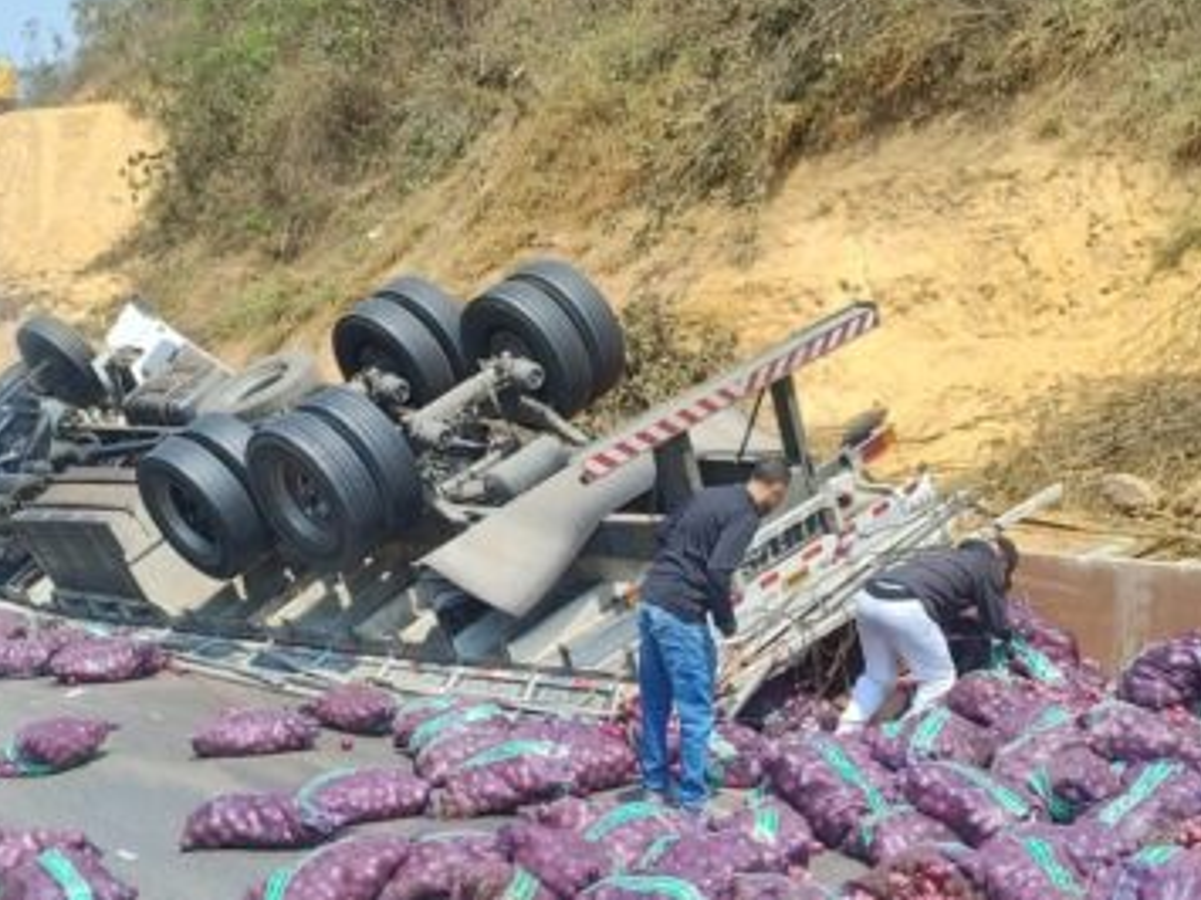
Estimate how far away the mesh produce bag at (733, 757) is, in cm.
741.8
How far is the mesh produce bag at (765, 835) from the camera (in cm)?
632.8
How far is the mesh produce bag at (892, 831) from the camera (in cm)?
635.5
